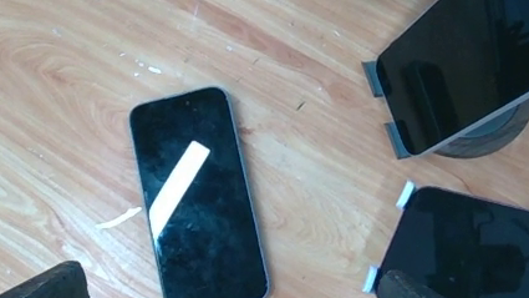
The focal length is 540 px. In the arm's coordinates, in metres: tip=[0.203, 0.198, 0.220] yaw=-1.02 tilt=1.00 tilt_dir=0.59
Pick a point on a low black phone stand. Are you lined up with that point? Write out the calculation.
Low black phone stand: pixel (503, 134)
Spot straight below the gripper: (267, 276)
Error right in the image: about 0.153 m
Error up in the image: about 0.088 m
Image right, in the arm's axes = (cos(yaw), sin(yaw)) = (cos(-1.02), sin(-1.02)) = (0.523, -0.852)
Image up, in the arm's axes = (-sin(yaw), cos(yaw)) = (0.852, 0.523)
Move = error right * image right + error up * image up = 0.153 * (0.523, -0.852) + 0.088 * (0.852, 0.523) = (0.155, -0.084) m
New position = tip + move = (0.203, 0.198) + (0.155, -0.084) = (0.358, 0.114) m
Distance to move = sqrt(0.155^2 + (-0.084)^2) = 0.176 m
Lined up (within 0.02 m)? 0.176 >= 0.02, so no
